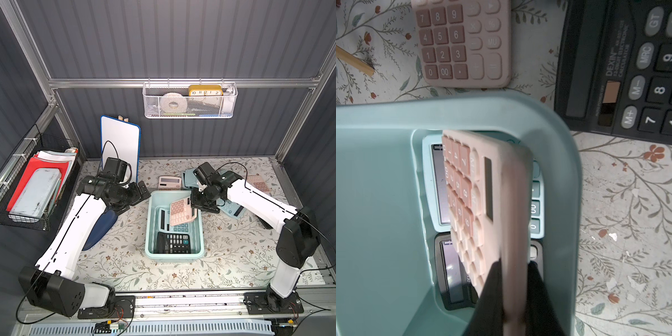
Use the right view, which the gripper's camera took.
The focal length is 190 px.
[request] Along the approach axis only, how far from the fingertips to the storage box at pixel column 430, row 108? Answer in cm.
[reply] 1.9 centimeters.
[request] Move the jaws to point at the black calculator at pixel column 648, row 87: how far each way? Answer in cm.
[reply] Right 10.4 centimeters, up 7.2 centimeters.
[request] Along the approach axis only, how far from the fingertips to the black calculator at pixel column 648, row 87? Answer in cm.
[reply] 9.7 centimeters.
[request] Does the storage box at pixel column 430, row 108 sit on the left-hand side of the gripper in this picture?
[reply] Yes.
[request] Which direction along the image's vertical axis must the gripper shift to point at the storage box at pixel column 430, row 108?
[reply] Up.
